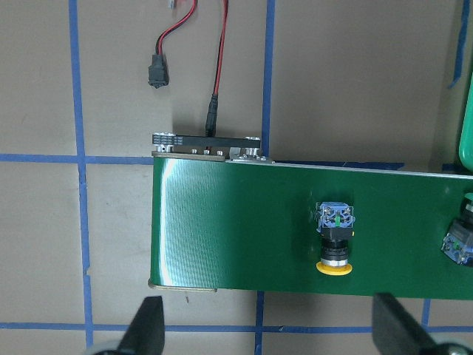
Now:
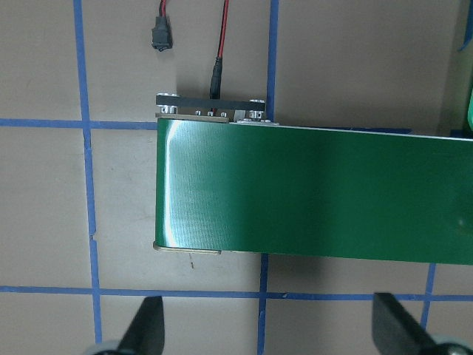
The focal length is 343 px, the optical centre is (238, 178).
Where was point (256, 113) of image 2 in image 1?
[252, 150]
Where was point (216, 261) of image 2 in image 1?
[211, 296]
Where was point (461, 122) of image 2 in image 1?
[453, 156]
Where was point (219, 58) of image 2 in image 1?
[215, 95]
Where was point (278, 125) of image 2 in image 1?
[273, 163]
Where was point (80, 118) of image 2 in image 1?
[75, 153]
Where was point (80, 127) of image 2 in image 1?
[75, 162]
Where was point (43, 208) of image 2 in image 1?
[36, 243]
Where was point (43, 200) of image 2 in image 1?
[36, 235]
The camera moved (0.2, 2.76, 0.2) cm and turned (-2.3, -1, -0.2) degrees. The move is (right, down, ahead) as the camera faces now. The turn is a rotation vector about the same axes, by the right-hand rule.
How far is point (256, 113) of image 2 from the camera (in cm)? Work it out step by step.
In image 1: (252, 150)
Lens distortion: small
With the camera's turn undone = (252, 150) rotated by (2.3, 1, 0.2) degrees = (258, 136)
Disparity in y = 136 - 113 = 23 px
Pixels from centre = 136 - 178 = -42 px
Depth = (focal length · move down - pixels from centre · move ahead) / disparity = (343 · 2.76 - (-42) · 0.2) / 23 = (946.68 - (-8.4)) / 23 = 955.08 / 23 = 41.5 cm
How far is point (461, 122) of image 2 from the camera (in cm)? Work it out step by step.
In image 1: (453, 156)
Lens distortion: small
With the camera's turn undone = (453, 156) rotated by (2.3, 1, 0.2) degrees = (462, 143)
Disparity in y = 143 - 122 = 21 px
Pixels from centre = 143 - 178 = -35 px
Depth = (focal length · move down - pixels from centre · move ahead) / disparity = (343 · 2.76 - (-35) · 0.2) / 21 = (946.68 - (-7)) / 21 = 953.68 / 21 = 45.4 cm
